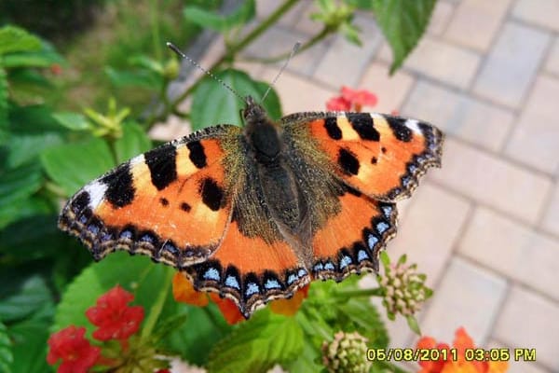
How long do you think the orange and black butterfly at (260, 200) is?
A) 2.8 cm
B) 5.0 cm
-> B
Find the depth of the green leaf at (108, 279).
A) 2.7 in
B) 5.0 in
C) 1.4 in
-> B
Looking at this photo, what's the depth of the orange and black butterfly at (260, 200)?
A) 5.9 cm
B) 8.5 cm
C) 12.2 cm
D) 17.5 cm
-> C
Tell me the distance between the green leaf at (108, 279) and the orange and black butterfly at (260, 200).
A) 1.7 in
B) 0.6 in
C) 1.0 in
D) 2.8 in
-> C
